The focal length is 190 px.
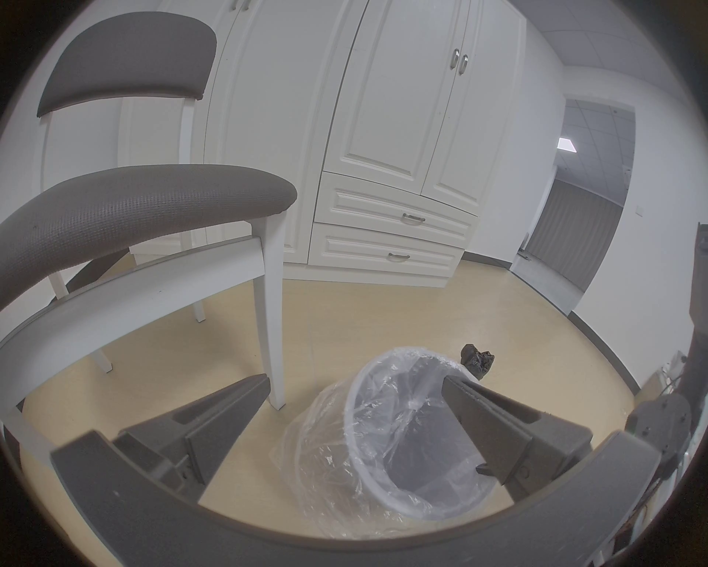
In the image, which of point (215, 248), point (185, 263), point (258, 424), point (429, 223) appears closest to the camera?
point (185, 263)

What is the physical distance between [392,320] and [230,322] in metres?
0.573

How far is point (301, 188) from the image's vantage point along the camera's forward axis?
1.964ft

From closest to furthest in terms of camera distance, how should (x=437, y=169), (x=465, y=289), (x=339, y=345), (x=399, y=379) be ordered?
(x=399, y=379)
(x=339, y=345)
(x=437, y=169)
(x=465, y=289)

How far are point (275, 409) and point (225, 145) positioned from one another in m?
0.758

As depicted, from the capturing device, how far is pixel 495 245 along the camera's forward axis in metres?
1.730

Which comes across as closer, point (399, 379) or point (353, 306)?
point (399, 379)

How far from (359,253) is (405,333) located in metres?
0.373

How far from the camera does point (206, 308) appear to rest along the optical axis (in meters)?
0.546

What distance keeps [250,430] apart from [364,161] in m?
0.823

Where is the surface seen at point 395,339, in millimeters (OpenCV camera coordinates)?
(148, 189, 642)

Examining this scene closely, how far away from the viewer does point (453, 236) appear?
0.858 meters

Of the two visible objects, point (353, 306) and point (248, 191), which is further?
point (353, 306)

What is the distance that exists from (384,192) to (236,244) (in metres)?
0.643

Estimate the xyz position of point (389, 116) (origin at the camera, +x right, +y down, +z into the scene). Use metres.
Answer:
(0.124, -0.573, 0.516)

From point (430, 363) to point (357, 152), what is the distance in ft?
2.138

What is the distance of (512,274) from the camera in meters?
1.891

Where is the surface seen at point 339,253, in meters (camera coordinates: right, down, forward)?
(-0.057, -0.128, 0.779)

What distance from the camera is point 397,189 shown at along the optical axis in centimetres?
67.4

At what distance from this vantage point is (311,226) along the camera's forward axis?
0.684 m

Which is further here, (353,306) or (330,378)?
(353,306)

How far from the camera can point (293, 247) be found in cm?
71.7

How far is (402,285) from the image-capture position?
976 mm
